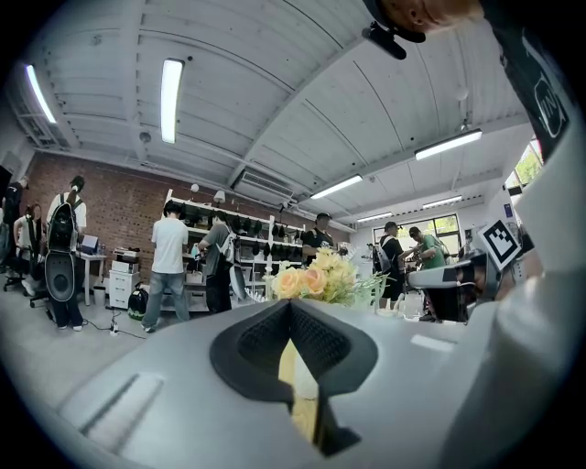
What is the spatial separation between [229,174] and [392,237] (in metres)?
3.437

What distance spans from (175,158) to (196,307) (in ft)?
9.376

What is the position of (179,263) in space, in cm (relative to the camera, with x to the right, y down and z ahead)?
(-132.5, 38.2, 139.5)

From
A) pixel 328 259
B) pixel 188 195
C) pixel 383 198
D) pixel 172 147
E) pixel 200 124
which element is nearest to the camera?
pixel 328 259

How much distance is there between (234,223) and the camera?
2358 mm

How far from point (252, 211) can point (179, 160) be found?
2.014 metres

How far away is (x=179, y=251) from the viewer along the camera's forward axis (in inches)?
55.69

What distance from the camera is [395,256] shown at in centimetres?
171.3

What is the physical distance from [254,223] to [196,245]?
1131mm

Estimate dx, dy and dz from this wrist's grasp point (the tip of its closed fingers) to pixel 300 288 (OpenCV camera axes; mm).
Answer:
(6, 17, 55)

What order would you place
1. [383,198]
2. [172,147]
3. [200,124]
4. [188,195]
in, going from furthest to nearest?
1. [383,198]
2. [188,195]
3. [172,147]
4. [200,124]

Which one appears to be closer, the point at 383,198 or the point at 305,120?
the point at 305,120

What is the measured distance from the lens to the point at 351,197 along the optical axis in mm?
3820

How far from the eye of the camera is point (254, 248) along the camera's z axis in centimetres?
254.8

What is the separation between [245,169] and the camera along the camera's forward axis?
8.227 feet

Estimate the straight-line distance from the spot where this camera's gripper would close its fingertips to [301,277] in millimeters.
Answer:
64

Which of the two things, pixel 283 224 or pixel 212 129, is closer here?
pixel 212 129

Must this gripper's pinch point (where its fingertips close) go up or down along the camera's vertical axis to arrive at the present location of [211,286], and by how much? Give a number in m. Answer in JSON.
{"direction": "down", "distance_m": 0.581}

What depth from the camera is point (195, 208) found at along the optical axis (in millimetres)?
1997

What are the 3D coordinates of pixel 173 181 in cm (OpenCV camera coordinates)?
(-238.7, -103.7, 226.1)

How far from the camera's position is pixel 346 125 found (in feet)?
5.373

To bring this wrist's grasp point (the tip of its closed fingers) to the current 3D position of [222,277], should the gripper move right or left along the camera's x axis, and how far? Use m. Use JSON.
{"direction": "left", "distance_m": 0.804}

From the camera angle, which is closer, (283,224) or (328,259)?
(328,259)

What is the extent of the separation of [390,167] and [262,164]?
2.504 m

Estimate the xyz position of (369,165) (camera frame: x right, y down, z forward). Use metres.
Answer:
(1.621, -1.348, 2.397)

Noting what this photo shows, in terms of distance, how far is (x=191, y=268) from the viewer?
195.1cm

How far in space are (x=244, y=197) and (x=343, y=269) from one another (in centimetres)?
334.7
